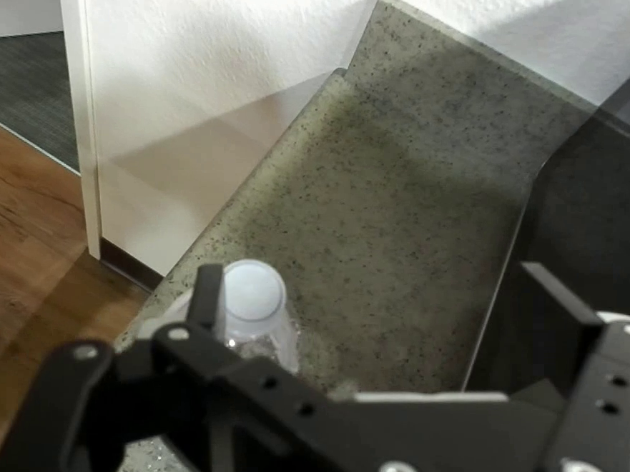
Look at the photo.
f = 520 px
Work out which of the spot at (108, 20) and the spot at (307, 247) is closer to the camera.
In this photo, of the spot at (108, 20) and the spot at (307, 247), the one closer to the camera is the spot at (307, 247).
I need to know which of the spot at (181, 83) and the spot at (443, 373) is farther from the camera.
Of the spot at (181, 83) and the spot at (443, 373), the more remote from the camera is the spot at (181, 83).
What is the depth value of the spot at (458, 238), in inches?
Looking through the camera, the spot at (458, 238) is about 19.8 in away.
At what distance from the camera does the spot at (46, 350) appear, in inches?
The camera depth at the spot at (46, 350) is 45.2 in.
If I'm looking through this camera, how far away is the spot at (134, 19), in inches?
Measured from the camera, the spot at (134, 19) is 27.1 in away.
